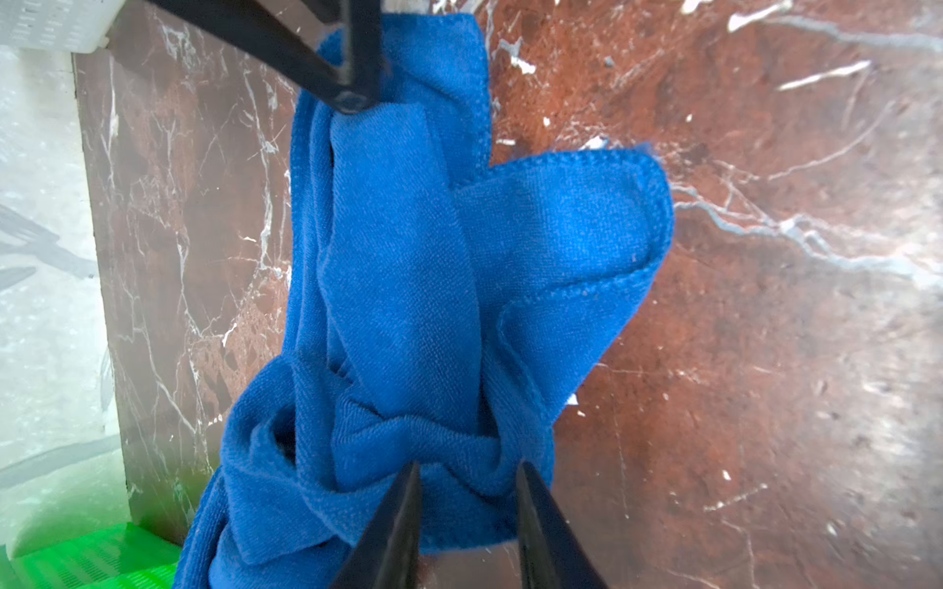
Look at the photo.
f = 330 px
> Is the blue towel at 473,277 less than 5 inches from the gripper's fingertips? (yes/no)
Yes.
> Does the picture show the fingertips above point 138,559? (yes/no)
Yes.
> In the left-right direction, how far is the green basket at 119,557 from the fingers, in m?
Left: 0.32 metres.
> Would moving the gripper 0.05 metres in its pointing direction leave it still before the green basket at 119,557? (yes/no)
Yes.
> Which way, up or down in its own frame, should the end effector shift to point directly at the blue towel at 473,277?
Up.
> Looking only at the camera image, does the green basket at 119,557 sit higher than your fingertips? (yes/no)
No.
